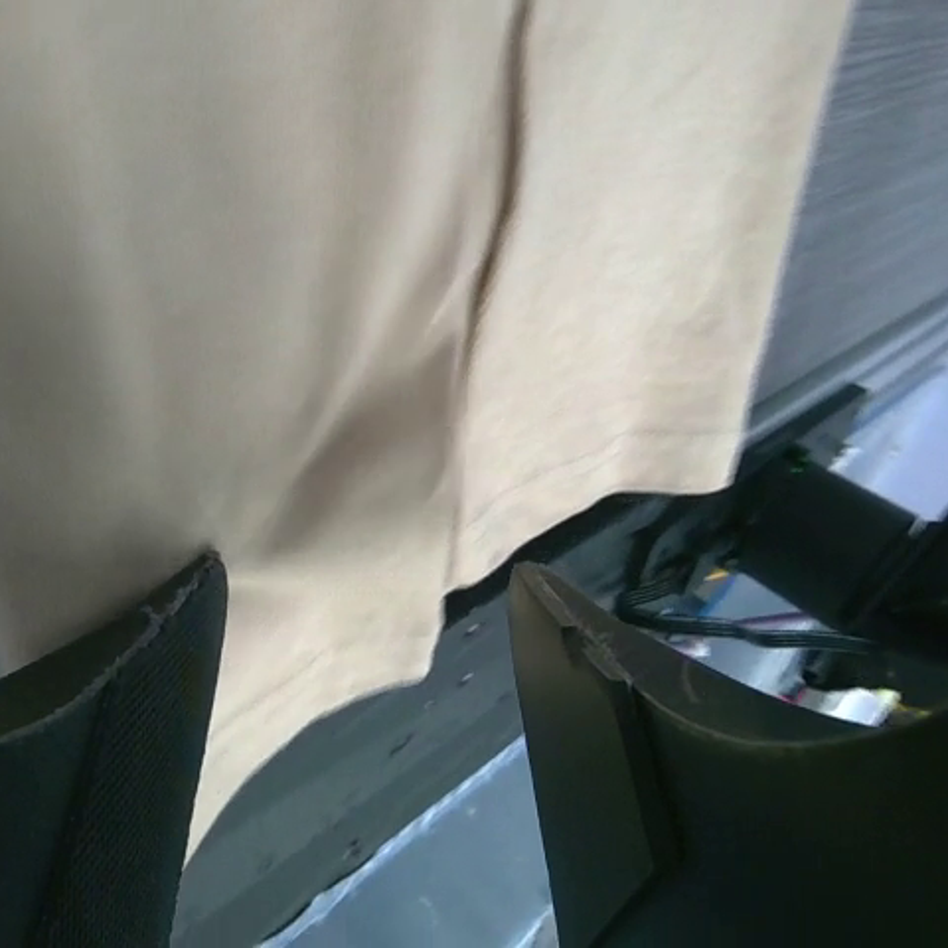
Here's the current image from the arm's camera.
jaw tip to the tan hem near column 348, row 356 distance: 4.1 centimetres
